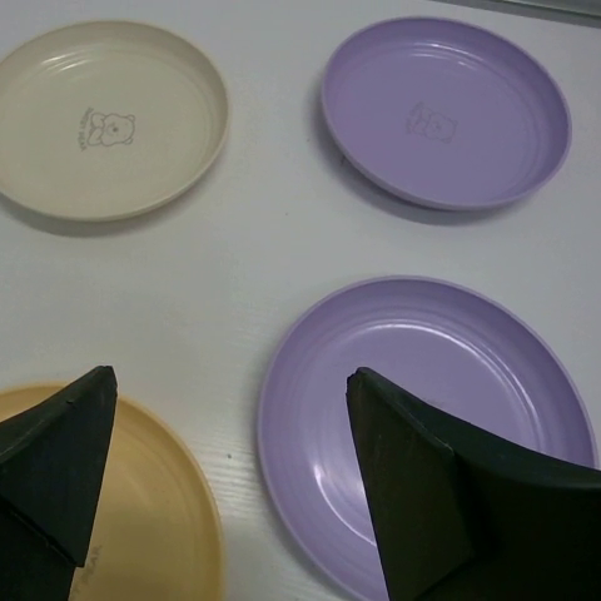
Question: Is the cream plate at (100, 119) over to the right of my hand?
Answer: No

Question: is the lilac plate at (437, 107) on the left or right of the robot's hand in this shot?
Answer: right

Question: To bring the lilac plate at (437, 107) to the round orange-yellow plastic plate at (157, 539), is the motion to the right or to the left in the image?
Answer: left

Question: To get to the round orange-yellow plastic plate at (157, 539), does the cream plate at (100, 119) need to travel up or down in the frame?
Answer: down

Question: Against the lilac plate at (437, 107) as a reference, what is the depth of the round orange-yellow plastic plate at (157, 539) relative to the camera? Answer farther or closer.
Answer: closer

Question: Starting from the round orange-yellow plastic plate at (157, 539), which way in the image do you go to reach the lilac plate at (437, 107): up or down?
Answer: up

